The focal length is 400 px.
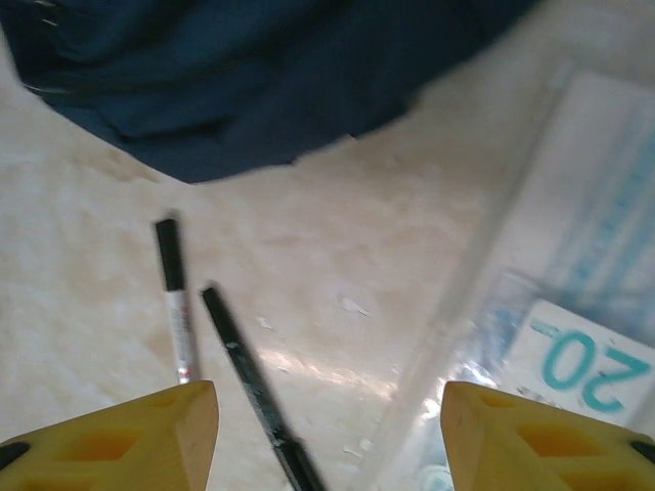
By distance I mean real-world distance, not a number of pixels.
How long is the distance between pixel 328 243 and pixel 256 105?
0.076 metres

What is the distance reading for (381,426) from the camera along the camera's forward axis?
0.199 metres

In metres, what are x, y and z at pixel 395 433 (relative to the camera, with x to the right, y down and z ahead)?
(0.033, 0.089, 0.195)

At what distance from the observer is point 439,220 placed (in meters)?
0.179

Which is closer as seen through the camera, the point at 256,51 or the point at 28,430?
the point at 256,51

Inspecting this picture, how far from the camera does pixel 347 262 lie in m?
0.198

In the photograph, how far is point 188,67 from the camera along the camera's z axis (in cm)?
15.6

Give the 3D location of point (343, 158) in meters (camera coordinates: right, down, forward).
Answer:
(0.007, -0.044, 0.193)

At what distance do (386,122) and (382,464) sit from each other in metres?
0.165

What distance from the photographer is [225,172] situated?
178mm

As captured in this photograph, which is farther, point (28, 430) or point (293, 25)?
point (28, 430)

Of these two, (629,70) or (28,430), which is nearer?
(629,70)

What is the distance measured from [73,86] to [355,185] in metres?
0.137

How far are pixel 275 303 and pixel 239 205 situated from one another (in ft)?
0.186

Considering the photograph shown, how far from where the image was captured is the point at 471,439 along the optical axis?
0.254ft

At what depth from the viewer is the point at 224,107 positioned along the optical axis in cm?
15.6

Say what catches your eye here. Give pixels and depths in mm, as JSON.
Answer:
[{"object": "beige tabletop", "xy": [339, 256], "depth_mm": 199}]

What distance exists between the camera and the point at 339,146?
0.634ft
